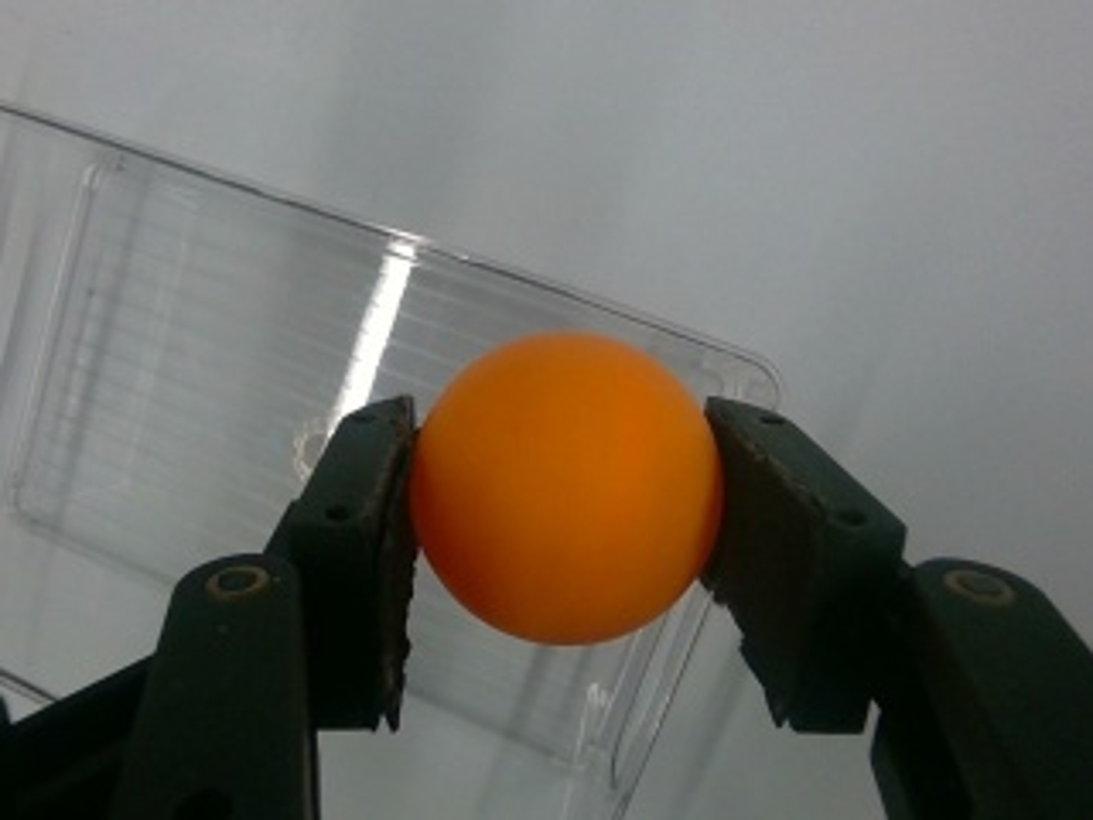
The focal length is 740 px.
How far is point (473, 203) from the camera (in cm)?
26.0
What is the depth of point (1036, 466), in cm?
22.9
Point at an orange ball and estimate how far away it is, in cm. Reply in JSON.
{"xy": [568, 466], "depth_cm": 7.6}
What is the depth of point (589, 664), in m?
0.266
